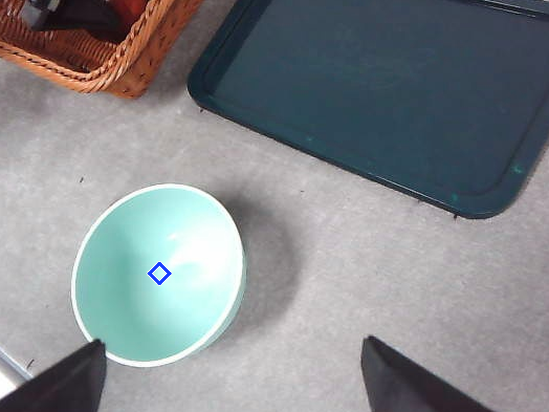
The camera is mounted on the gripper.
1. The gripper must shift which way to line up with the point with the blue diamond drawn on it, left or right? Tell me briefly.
Going by the photo, left.
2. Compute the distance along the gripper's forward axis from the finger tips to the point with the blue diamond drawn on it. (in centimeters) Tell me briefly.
20.5 centimeters from the fingertips.
